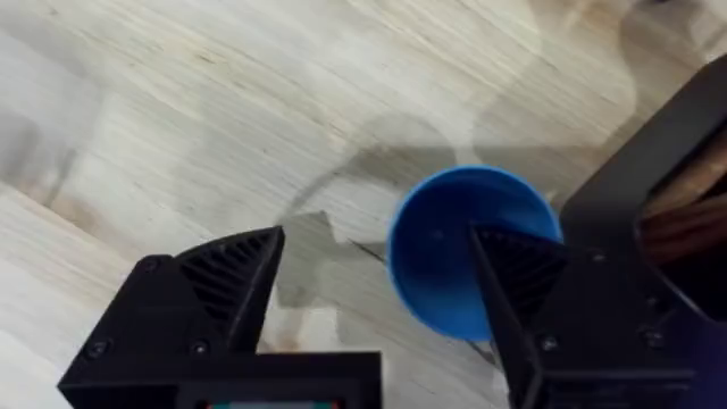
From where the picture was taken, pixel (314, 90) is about 0.286 meters away.
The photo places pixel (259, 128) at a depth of 0.287 meters.
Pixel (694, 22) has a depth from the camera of 0.278 meters.
